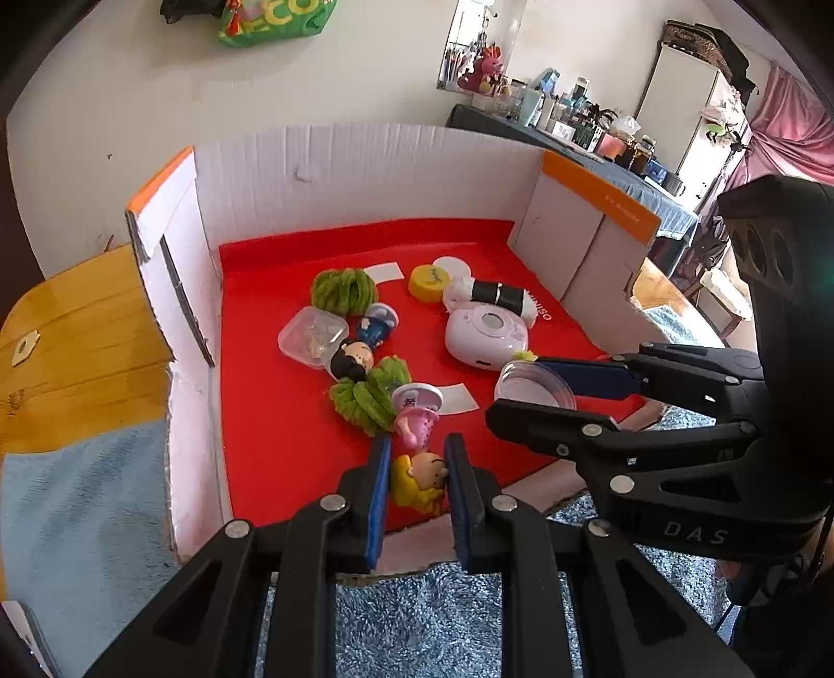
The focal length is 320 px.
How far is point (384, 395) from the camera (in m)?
0.14
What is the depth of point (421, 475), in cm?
10.0
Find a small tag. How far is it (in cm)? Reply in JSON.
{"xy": [389, 271], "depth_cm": 23.5}
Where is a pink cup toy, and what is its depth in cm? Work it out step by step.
Location: (418, 403)
Opposite edges: (395, 418), (437, 414)
Size in the image = sqrt((437 - 395)^2 + (418 - 414)^2) = 42 px
Physical size ≈ 1.6 cm
Depth = focal length * physical size / size in the image = 320 * 1.6 / 42 = 12.2 cm
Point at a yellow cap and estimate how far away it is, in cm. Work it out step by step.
Location: (427, 283)
Opposite edges: (410, 275), (442, 290)
Size in the image = sqrt((442 - 410)^2 + (290 - 275)^2) = 35 px
Physical size ≈ 2.5 cm
Depth = focal length * physical size / size in the image = 320 * 2.5 / 35 = 22.9 cm
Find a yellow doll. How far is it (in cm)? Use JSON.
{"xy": [418, 479], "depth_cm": 9.9}
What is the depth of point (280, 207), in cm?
18.8
